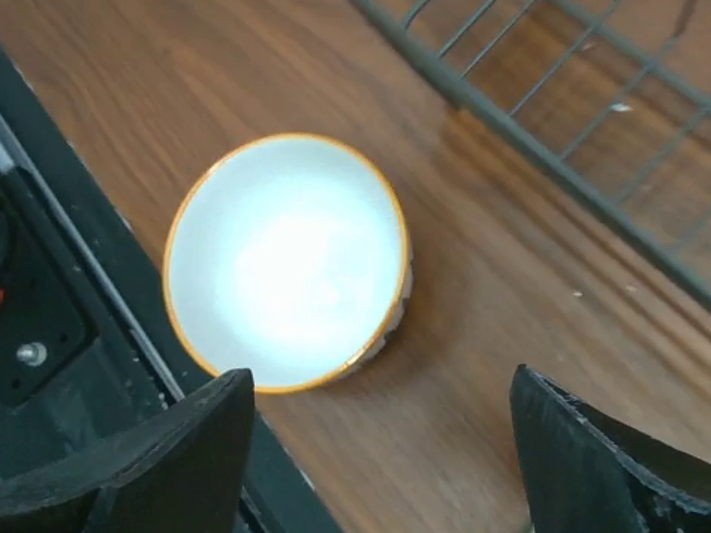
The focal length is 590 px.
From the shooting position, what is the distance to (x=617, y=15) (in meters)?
0.278

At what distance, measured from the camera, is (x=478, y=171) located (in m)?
0.285

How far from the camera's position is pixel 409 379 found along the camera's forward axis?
0.276 m

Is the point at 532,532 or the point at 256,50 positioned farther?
the point at 256,50

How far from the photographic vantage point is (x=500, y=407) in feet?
0.851

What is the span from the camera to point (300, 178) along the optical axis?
0.919 feet

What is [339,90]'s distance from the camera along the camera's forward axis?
319 millimetres

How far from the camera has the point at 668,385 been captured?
9.40 inches

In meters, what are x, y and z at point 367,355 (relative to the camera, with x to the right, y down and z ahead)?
(0.005, 0.037, 0.241)

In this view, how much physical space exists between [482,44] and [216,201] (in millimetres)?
152

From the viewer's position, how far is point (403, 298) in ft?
0.787

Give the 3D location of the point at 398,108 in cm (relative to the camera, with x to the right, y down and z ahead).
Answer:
(2.2, -8.0, 30.6)

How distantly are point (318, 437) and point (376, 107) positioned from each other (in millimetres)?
170

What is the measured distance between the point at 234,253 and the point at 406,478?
0.446 feet

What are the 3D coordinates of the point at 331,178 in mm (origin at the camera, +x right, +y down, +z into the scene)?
(-11, -40, 274)

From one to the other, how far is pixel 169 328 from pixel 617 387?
9.06 inches

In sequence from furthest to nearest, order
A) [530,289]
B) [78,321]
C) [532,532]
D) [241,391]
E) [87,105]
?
1. [87,105]
2. [78,321]
3. [530,289]
4. [532,532]
5. [241,391]

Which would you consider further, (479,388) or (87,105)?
(87,105)

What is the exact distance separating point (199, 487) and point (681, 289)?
0.221 metres

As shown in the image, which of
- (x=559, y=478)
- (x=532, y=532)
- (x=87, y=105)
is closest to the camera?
(x=559, y=478)

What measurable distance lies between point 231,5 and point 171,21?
4.0cm

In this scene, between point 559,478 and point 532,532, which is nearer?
point 559,478

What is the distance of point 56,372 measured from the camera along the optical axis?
0.336 metres
